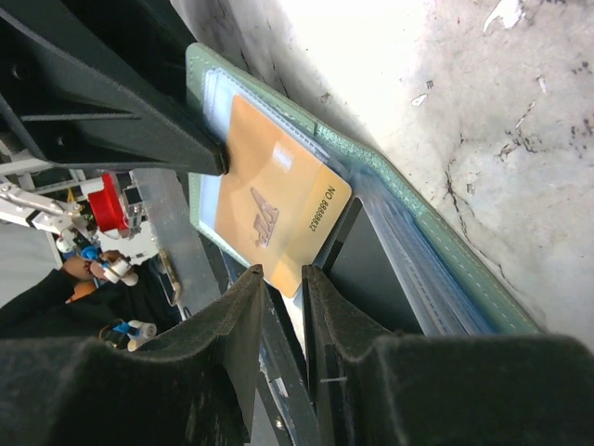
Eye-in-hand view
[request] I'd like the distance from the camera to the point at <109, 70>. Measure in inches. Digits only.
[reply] 4.8
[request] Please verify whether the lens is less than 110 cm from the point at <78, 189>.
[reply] no
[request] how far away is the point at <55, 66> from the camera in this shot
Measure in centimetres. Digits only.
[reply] 12.7
